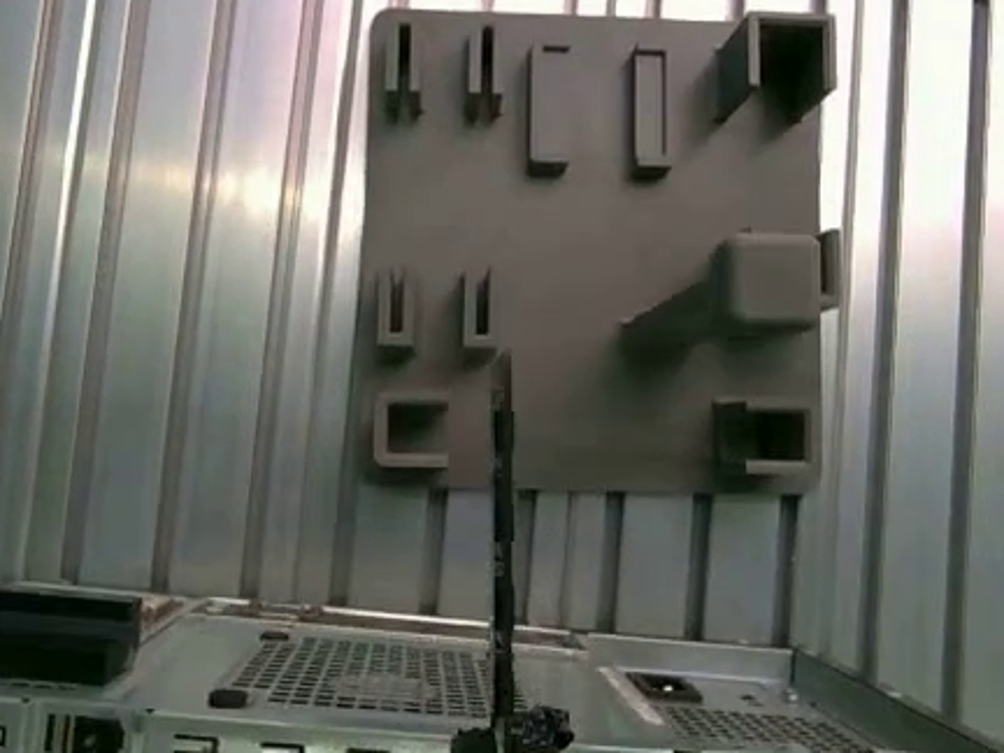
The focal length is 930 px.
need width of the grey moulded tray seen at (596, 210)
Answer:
20.0 cm.
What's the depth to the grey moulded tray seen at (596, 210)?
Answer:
41.4 cm.
